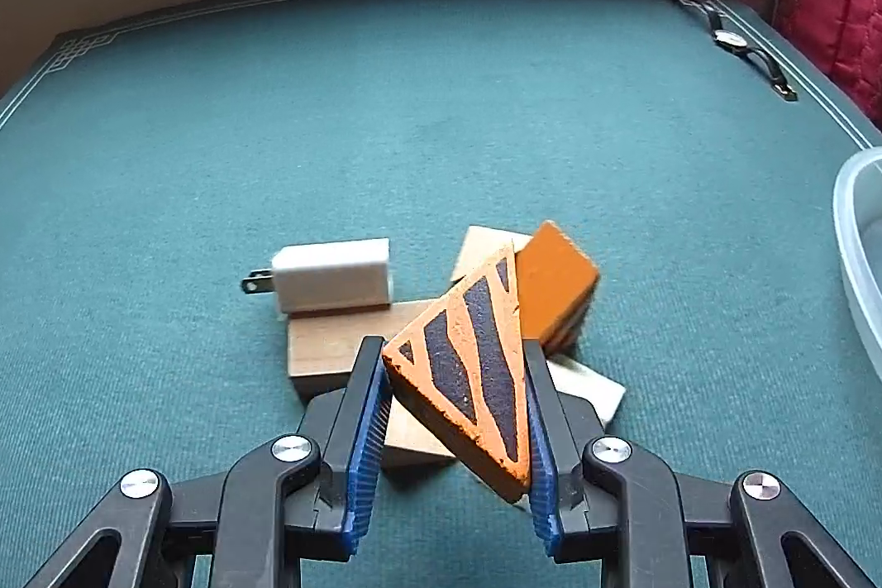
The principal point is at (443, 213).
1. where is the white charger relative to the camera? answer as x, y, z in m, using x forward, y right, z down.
(0.178, -0.044, 0.021)
